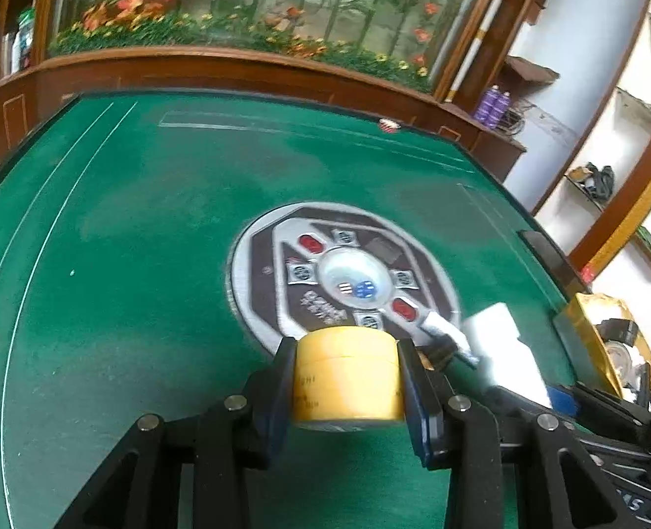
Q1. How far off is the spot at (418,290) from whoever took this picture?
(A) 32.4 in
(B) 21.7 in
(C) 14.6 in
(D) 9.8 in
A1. D

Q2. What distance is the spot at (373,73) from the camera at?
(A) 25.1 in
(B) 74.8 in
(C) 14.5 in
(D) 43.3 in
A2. D

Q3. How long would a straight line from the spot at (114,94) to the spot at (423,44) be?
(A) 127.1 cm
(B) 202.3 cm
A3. A

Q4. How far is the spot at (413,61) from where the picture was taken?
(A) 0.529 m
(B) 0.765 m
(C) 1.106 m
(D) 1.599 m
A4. C

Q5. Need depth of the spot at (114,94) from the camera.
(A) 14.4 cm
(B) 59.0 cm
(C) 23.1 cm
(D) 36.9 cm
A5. D

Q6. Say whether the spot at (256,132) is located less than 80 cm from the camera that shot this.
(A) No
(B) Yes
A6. B

